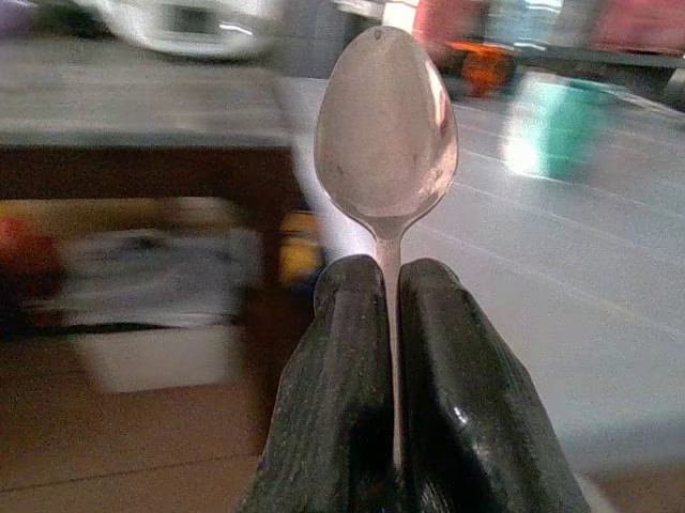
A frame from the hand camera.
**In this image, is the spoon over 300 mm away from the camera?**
Nope

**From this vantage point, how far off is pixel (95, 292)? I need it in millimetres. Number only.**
892

